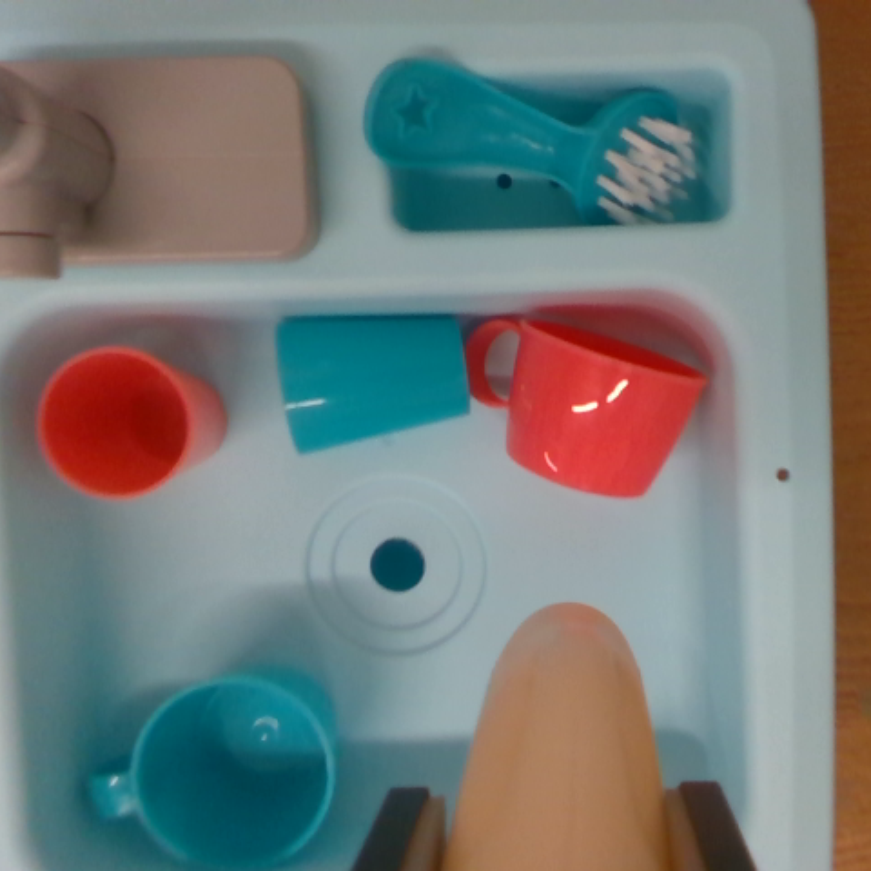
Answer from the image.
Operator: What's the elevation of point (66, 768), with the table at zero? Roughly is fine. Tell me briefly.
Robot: Its height is 7 cm.
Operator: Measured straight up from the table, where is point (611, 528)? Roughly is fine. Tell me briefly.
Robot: Its height is 4 cm.
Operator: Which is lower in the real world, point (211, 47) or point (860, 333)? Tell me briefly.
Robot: It's point (860, 333).
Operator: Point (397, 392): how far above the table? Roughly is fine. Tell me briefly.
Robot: It's 6 cm up.
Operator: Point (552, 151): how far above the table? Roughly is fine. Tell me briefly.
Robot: It's 8 cm up.
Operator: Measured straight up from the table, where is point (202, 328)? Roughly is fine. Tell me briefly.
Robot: Its height is 4 cm.
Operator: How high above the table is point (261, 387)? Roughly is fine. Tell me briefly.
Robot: It's 3 cm up.
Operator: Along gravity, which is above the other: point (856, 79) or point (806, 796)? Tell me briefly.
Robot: Point (806, 796) is higher.
